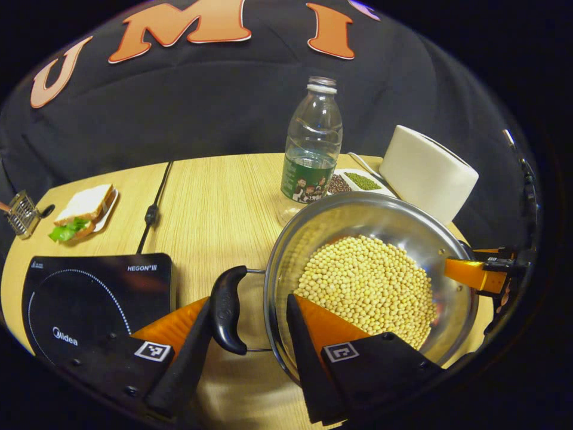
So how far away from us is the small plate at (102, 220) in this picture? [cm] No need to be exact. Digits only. 21
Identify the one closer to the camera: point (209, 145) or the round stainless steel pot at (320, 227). round stainless steel pot at (320, 227)
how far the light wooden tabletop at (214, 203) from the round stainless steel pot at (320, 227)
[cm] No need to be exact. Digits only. 18
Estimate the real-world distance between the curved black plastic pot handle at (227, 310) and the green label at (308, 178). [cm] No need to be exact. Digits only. 18
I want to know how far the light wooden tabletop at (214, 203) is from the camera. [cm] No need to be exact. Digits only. 30
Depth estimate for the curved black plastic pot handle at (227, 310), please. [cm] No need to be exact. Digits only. 11
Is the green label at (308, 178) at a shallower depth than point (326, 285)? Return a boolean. false
